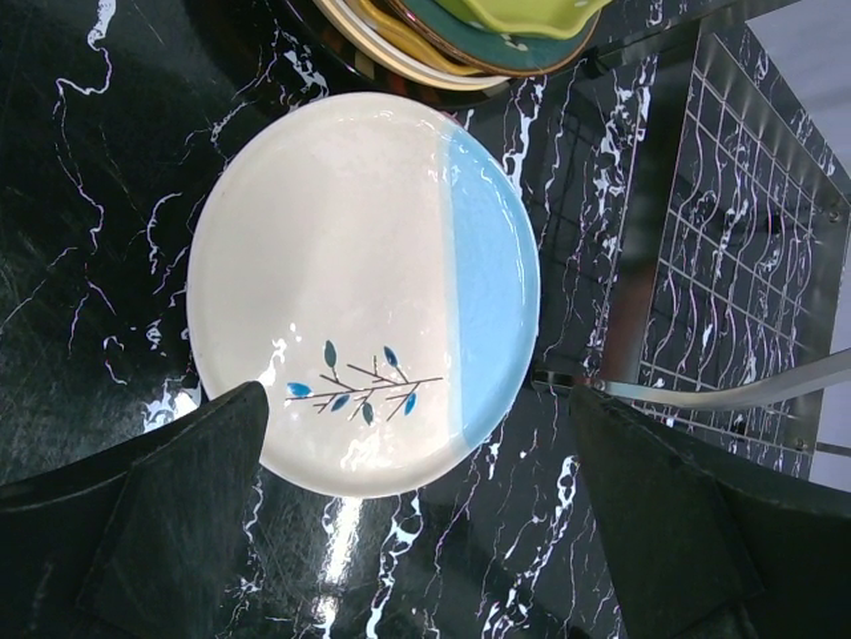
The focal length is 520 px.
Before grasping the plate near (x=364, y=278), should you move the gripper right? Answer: no
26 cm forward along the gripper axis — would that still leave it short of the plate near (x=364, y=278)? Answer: no
